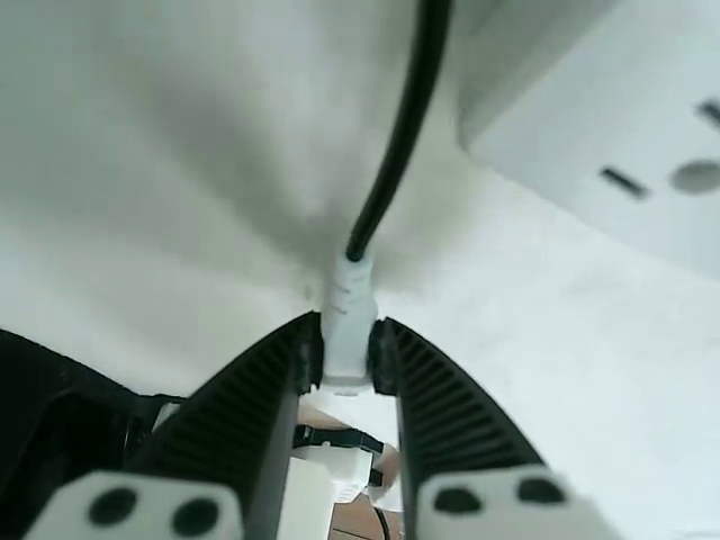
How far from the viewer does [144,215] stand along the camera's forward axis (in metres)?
0.12

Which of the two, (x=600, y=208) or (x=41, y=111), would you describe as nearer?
(x=600, y=208)

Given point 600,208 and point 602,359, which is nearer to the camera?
point 600,208

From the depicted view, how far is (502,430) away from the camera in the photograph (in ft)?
0.30

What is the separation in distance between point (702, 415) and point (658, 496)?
3.51 inches

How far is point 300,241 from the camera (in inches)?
4.52

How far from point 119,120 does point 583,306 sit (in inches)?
4.13

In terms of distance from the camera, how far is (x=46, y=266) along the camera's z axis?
0.14m

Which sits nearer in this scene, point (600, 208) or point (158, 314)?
point (600, 208)

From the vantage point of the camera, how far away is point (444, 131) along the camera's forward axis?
84 mm

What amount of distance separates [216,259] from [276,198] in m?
0.03

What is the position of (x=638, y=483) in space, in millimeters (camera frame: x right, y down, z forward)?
(109, 87, 209)

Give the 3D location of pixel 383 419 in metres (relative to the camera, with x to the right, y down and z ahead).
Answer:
(0.004, 0.058, 0.199)

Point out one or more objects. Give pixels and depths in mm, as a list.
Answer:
- white plug [345,307]: 119 mm
- counter [135,135]: 96 mm
- outlet block [608,135]: 57 mm

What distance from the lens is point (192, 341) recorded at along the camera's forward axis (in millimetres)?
168

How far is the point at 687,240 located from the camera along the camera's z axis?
6.8 cm

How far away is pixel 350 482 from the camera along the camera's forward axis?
0.725 feet

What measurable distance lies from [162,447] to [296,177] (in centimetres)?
5.4
